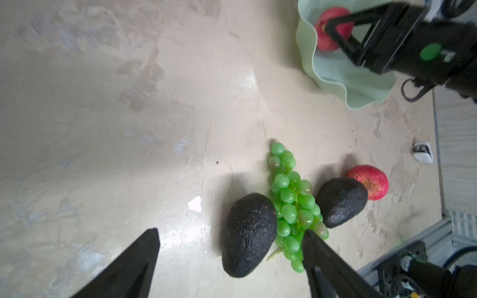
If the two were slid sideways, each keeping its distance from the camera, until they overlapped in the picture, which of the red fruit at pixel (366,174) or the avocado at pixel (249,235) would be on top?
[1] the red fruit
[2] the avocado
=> 2
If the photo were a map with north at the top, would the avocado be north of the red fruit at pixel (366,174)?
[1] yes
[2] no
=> 2
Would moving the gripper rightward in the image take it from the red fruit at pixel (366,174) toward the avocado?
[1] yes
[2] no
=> 2
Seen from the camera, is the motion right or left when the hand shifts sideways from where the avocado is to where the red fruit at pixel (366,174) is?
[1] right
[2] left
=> 1
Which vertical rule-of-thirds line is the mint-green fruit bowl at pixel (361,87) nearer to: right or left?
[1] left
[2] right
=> 2
